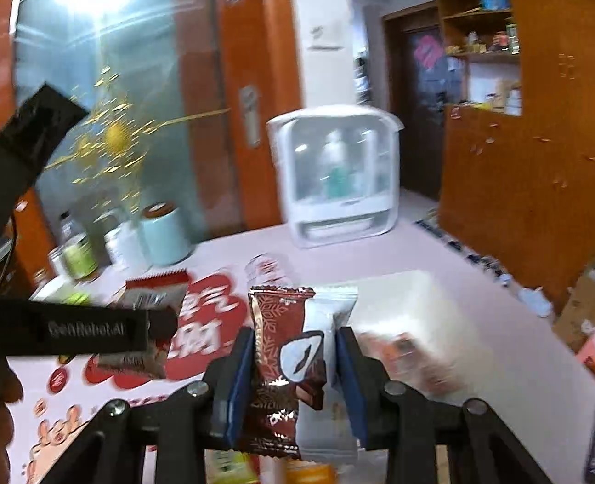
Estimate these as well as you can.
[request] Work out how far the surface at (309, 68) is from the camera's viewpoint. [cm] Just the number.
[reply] 62.5
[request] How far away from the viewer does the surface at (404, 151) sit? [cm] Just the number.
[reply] 312.7
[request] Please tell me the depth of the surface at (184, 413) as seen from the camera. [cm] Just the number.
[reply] 6.3
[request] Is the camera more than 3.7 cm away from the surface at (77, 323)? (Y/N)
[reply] Y.
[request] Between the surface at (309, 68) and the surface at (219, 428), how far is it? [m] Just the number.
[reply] 0.753
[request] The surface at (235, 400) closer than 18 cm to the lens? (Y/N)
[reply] Y.
